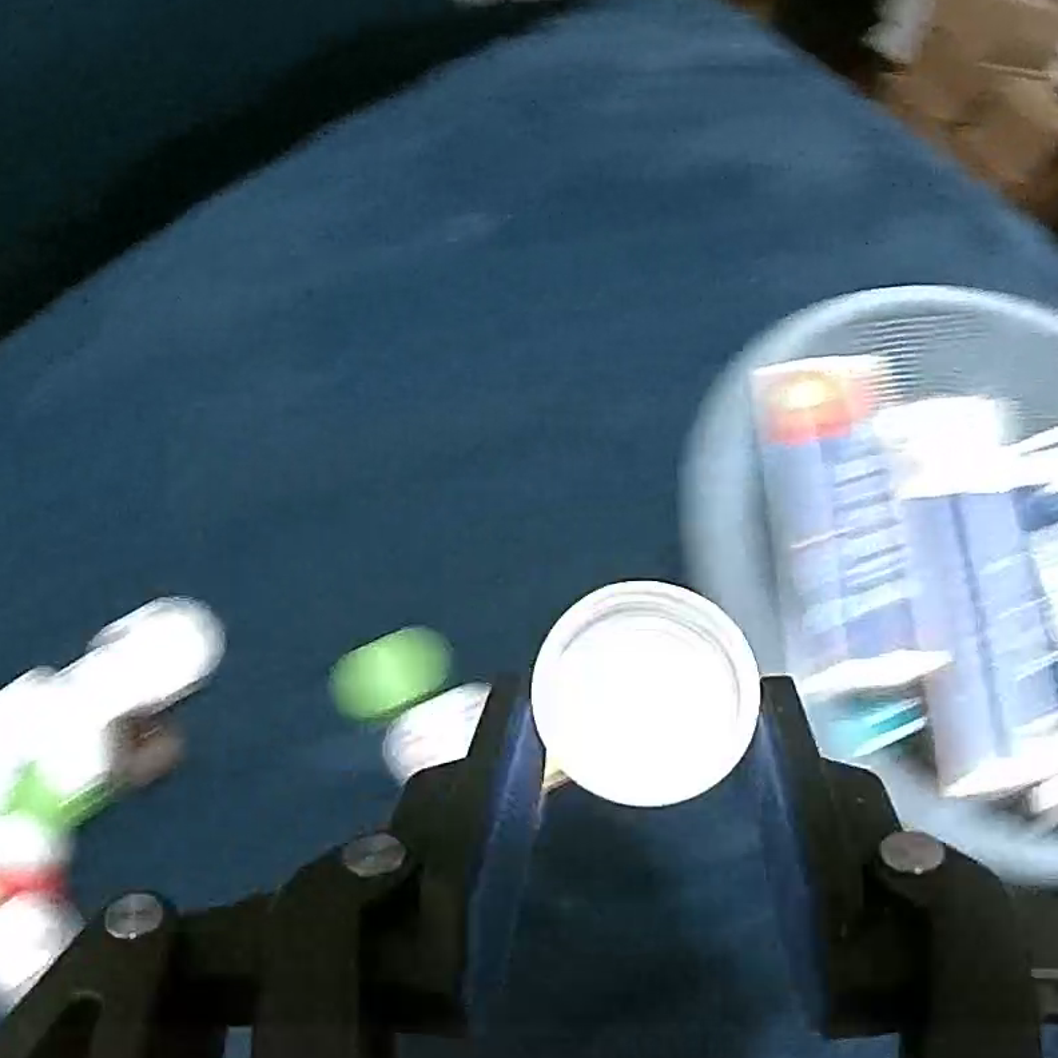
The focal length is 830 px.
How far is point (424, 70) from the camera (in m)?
0.537
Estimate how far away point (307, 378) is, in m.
0.374
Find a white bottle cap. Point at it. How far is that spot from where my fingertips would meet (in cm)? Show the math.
Where the fingertips would meet: at (650, 706), depth ≈ 13.1 cm
White bottle cap: at (645, 710), depth ≈ 11.5 cm
Forward = object depth - fingertip depth = 11.5 - 13.1 = -1.6 cm
Right of the fingertips ≈ -0.1 cm
Down from the fingertips ≈ -0.3 cm
Total distance = √(forward² + right² + down²) = √((-1.6)² + (-0.1)² + (-0.3)²) = 1.6 cm
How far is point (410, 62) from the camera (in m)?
0.517
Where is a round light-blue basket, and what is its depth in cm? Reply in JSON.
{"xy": [726, 406], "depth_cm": 29.3}
